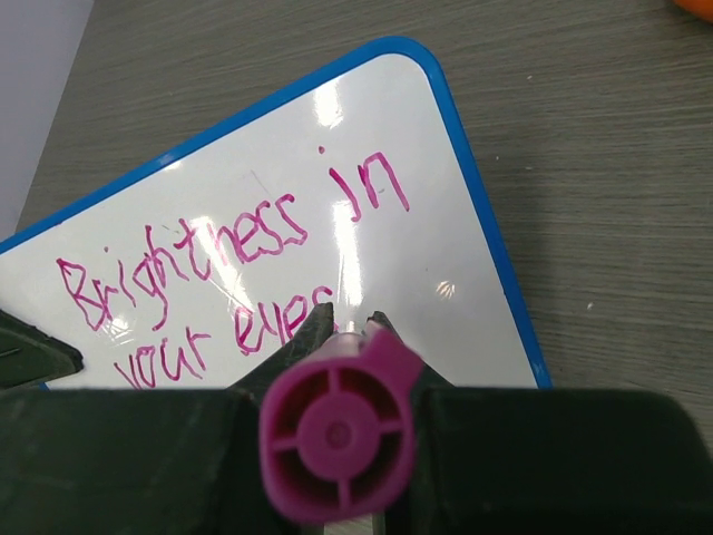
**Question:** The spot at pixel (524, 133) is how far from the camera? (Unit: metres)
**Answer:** 0.270 m

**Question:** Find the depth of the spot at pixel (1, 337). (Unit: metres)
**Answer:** 0.254 m

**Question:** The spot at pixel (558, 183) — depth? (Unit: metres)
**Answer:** 0.252 m

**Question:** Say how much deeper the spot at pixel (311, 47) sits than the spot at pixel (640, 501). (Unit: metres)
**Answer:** 0.358 m

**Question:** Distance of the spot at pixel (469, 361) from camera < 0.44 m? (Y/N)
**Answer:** Y

